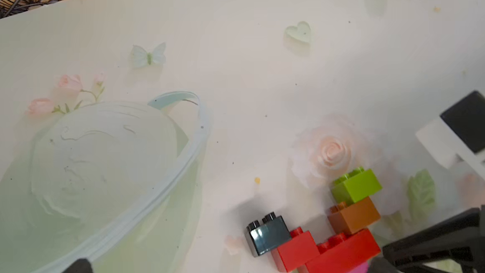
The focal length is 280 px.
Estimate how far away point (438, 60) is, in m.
0.365
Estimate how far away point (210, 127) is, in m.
0.308
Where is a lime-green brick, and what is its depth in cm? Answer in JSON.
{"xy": [359, 184], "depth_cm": 25.8}
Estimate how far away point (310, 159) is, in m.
0.299
